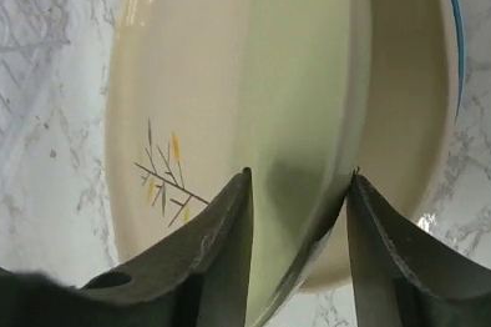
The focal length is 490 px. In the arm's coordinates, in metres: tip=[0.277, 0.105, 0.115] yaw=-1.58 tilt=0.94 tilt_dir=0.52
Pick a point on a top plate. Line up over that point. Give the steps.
Top plate: pixel (241, 65)
Going straight down, the gripper lands at: (300, 185)
Gap right in the picture ≈ -0.041 m
Gap up in the picture ≈ 0.037 m
Picture right, in the arm's axes = (cos(yaw), sin(yaw)) = (cos(-1.58), sin(-1.58)) = (-0.009, -1.000)
Picture up, in the arm's axes = (-sin(yaw), cos(yaw)) = (1.000, -0.009)
Move = gap right · picture right + gap up · picture up = -0.041 · (-0.009, -1.000) + 0.037 · (1.000, -0.009) = (0.037, 0.041) m
Goal = tip + move = (0.277, 0.105) + (0.037, 0.041) = (0.314, 0.146) m
Distance to move = √(0.037² + 0.041²) = 0.055 m
Lined up to begin with (within 0.02 m)? 0.055 ≥ 0.02, so no
